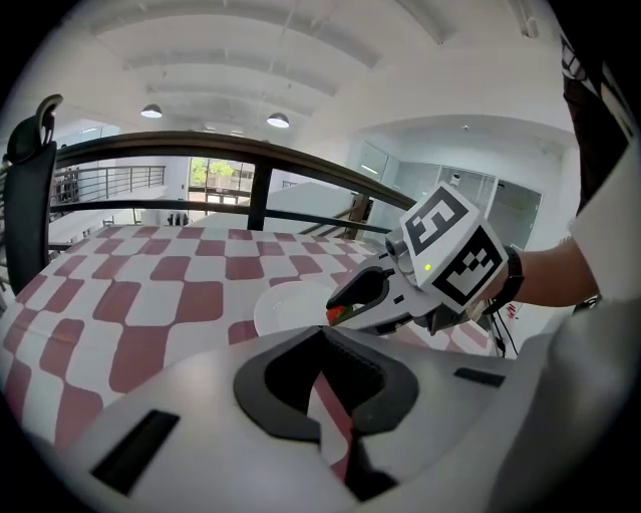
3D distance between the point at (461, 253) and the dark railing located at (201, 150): 2.0 feet
